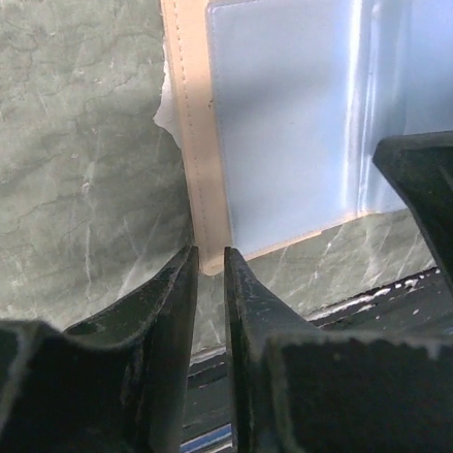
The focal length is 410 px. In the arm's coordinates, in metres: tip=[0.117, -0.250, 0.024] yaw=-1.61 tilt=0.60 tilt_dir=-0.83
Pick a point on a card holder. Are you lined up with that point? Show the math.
Card holder: pixel (335, 66)
Spot straight below the gripper: (210, 237)
Error right in the picture ≈ 0.051 m
Error up in the picture ≈ 0.063 m
Picture right, in the arm's axes = (cos(yaw), sin(yaw)) = (cos(-1.61), sin(-1.61)) = (-0.039, -0.999)
Picture up, in the arm's axes = (-sin(yaw), cos(yaw)) = (0.999, -0.039)
Move = error right × picture right + error up × picture up = 0.051 × (-0.039, -0.999) + 0.063 × (0.999, -0.039) = (0.061, -0.053) m
New position = tip + move = (0.117, -0.250) + (0.061, -0.053) = (0.178, -0.303) m
Length of the move = √(0.061² + (-0.053)²) = 0.081 m
Lined up (within 0.02 m)? 0.081 ≥ 0.02, so no
